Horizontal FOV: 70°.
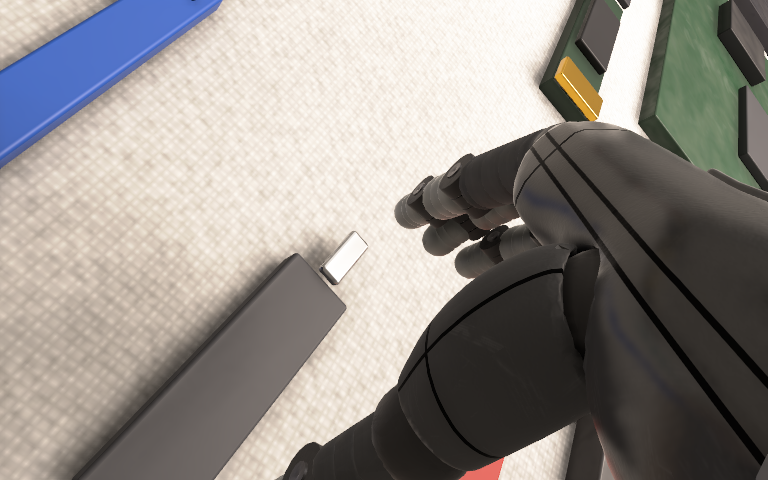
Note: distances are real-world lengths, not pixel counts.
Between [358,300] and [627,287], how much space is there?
217mm

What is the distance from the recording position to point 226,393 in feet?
0.685

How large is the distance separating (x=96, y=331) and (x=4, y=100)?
0.088 meters

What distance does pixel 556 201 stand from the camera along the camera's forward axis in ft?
0.302

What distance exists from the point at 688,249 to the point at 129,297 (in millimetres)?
200

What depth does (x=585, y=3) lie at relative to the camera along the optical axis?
0.537 meters

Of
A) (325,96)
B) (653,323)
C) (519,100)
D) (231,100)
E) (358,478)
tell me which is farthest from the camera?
(519,100)

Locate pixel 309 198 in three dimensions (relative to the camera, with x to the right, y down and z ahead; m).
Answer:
(-0.038, -0.021, 0.278)

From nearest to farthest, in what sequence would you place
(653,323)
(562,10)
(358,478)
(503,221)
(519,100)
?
(653,323), (358,478), (503,221), (519,100), (562,10)

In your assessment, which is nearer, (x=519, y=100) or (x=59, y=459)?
(x=59, y=459)

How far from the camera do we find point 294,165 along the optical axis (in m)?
0.279

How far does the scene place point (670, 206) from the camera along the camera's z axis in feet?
0.230

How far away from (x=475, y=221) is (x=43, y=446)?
15.9cm

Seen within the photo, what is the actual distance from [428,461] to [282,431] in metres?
0.158

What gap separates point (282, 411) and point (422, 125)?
0.199 m

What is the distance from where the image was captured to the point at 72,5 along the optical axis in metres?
0.234

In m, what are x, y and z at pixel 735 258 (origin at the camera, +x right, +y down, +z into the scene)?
(0.037, 0.002, 0.058)

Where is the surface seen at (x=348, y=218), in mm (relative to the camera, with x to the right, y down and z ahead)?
(-19, -11, 290)

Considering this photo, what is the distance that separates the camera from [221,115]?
26.2 cm

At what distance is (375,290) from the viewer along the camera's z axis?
285 mm

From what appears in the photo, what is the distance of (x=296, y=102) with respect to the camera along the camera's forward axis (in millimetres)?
293

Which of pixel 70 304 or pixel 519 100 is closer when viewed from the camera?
pixel 70 304
